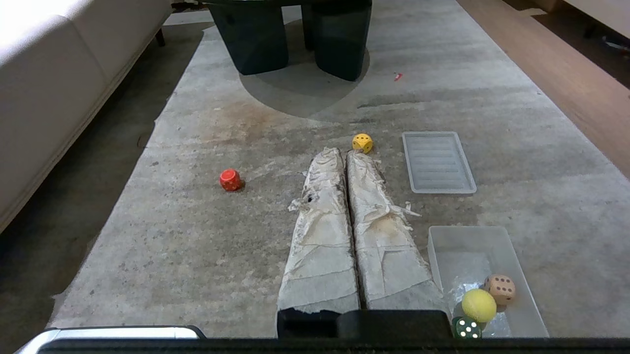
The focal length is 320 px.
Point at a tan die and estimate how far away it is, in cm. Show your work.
Location: (499, 288)
Edges: (492, 296), (511, 279)
Span in pixels = sqrt((511 - 492)^2 + (296 - 279)^2) = 25 px
Actual span: about 5.7 cm
Distance from the camera = focal length * actual span / span in pixels = 320 * 5.7 / 25 = 73.0 cm
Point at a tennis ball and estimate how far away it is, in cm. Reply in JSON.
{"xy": [478, 305], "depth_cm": 65.8}
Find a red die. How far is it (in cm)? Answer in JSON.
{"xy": [230, 180], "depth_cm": 96.8}
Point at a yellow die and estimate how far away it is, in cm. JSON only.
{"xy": [362, 143], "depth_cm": 103.0}
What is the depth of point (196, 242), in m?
0.89
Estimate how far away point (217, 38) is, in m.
1.80
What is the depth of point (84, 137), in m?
1.25
